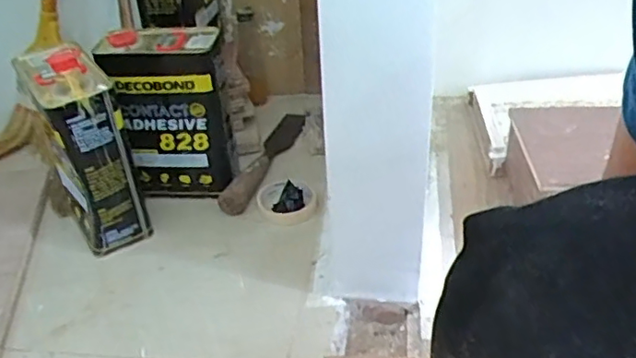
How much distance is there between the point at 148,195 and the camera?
95.7cm

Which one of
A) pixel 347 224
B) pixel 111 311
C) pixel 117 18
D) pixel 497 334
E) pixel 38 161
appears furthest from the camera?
pixel 117 18

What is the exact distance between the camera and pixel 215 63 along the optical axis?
86.0cm

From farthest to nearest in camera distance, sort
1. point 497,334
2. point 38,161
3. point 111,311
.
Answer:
point 38,161, point 111,311, point 497,334

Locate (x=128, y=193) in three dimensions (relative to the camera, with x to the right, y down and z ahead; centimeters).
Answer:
(-25.3, 1.9, 81.1)

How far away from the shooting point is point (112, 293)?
0.795 m

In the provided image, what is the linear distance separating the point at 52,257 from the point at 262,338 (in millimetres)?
345

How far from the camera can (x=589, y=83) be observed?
1.099m

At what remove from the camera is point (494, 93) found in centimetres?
112.3

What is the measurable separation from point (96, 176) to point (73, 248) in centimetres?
15.8

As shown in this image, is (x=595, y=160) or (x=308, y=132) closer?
(x=595, y=160)

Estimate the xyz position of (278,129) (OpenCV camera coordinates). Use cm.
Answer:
(-7.2, -9.1, 112.1)

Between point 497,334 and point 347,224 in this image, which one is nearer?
point 497,334

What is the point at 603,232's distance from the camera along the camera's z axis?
0.572 ft

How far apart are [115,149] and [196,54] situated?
6.66 inches

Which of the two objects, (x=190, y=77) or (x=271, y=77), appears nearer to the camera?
(x=190, y=77)

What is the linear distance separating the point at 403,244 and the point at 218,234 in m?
0.295

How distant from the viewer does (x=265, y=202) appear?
95.1 cm

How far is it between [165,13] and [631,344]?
95.7 centimetres

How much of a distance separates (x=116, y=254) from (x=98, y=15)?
53.6cm

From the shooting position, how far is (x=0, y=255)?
32.95 inches

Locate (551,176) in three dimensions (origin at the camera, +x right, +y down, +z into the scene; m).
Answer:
(0.289, -0.003, 0.752)

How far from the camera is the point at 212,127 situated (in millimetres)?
902
